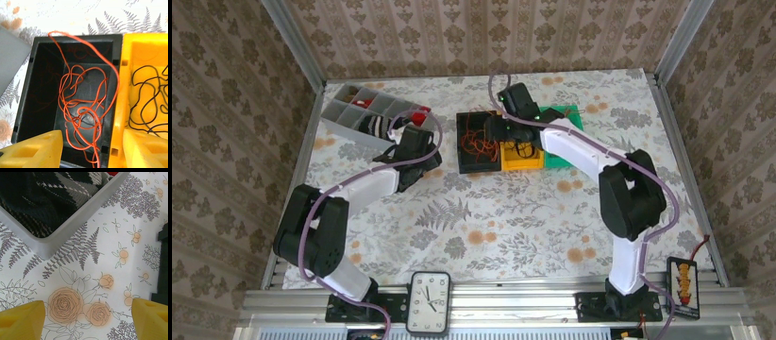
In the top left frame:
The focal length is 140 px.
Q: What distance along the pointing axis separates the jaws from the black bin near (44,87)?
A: 113 mm more.
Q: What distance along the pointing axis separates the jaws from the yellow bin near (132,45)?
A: 80 mm more.
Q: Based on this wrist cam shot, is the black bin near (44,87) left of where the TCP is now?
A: yes
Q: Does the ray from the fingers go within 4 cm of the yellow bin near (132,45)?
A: no
